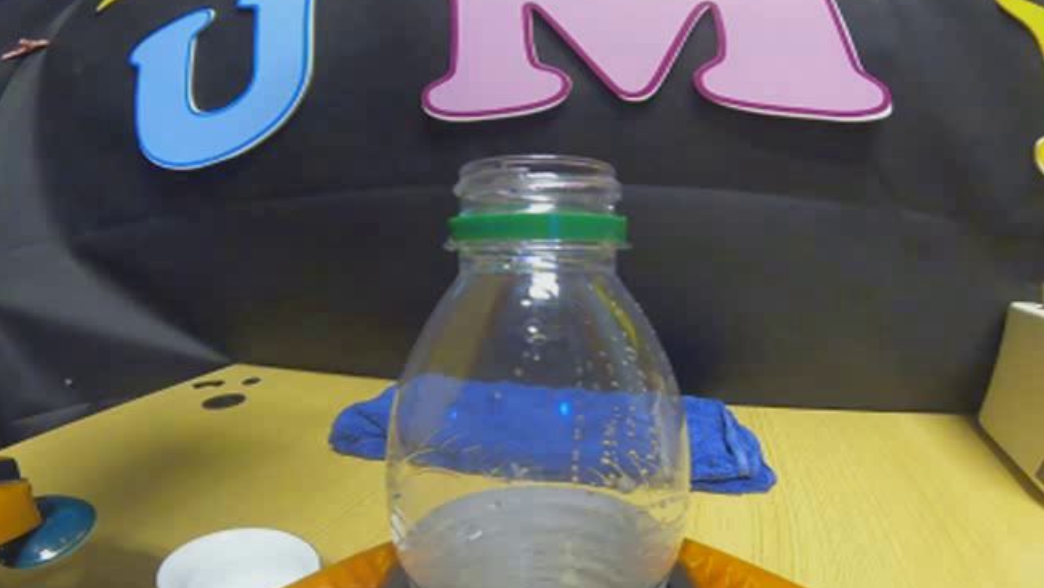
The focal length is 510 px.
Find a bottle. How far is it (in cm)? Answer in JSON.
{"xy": [537, 444], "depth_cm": 9.0}
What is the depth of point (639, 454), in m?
0.096
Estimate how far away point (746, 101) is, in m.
0.347
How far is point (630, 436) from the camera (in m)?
0.095
